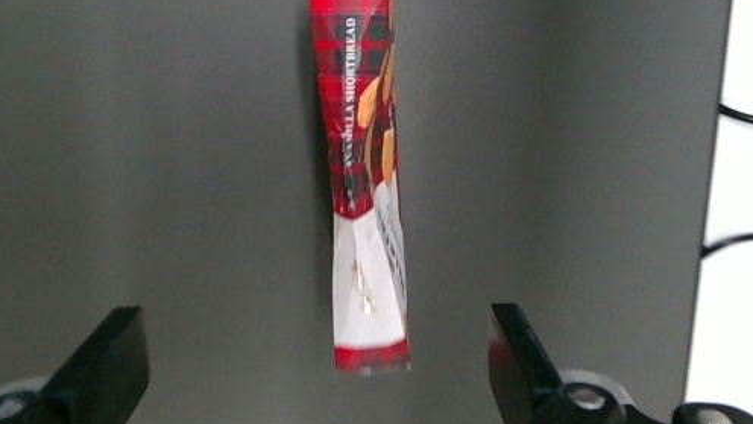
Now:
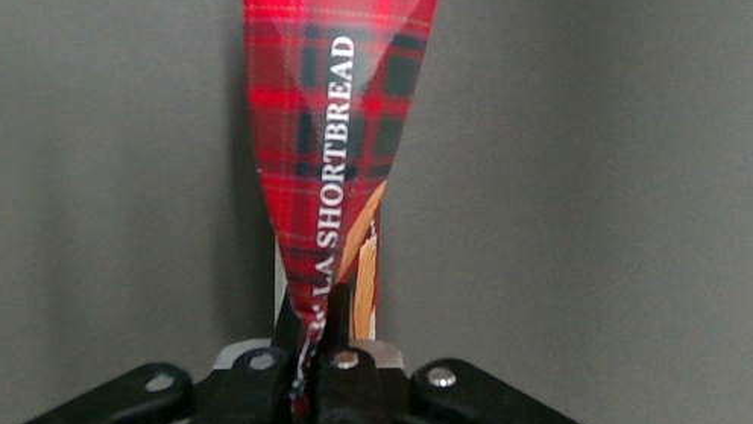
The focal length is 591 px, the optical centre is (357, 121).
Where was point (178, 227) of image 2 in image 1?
[306, 125]
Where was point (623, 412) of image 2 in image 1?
[568, 264]
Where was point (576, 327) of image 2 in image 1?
[541, 207]
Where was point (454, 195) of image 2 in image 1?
[469, 119]
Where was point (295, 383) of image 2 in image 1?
on the gripper
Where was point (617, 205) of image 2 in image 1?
[572, 134]
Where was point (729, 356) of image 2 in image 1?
[641, 236]
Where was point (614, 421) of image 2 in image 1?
[562, 269]
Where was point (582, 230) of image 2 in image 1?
[548, 147]
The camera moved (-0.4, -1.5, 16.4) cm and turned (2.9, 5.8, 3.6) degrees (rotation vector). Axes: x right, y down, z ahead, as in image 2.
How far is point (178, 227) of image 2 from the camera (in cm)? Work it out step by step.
Match in image 1: (306, 125)
Lens distortion: small
Without the rotation = (306, 125) rotated by (-2.9, -5.8, -3.6) degrees = (246, 160)
Shift in x = 246 - 178 = 68 px
Pixels from centre = 246 - 357 = -111 px
Depth = (focal length · move right - pixels from centre · move ahead) / shift = (591 · (-0.4) - (-111) · 16.4) / 68 = (-236.4 - (-1820.4)) / 68 = 1584 / 68 = 23.3 cm
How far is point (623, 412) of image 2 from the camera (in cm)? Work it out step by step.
Match in image 1: (568, 264)
Lens distortion: small
Without the rotation = (568, 264) rotated by (-2.9, -5.8, -3.6) degrees = (514, 280)
Shift in y = 280 - 412 = -132 px
Pixels from centre = 280 - 121 = 159 px
Depth = (focal length · move down - pixels from centre · move ahead) / shift = (591 · (-1.5) - 159 · 16.4) / (-132) = (-886.5 - 2607.6) / (-132) = -3494.1 / (-132) = 26.5 cm
